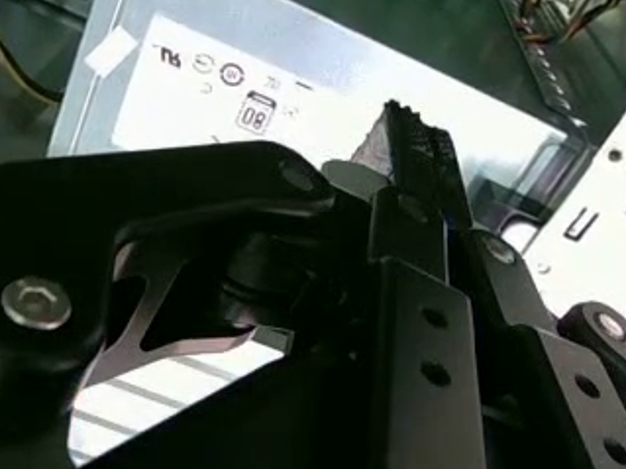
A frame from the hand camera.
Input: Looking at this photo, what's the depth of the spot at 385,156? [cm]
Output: 14.9 centimeters
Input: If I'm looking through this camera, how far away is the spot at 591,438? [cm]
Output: 8.4 centimeters
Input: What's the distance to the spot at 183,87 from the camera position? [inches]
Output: 8.6 inches
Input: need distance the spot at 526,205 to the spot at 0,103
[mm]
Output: 182 millimeters
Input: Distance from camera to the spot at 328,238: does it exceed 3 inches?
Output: yes
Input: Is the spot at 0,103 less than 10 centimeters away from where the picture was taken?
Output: no
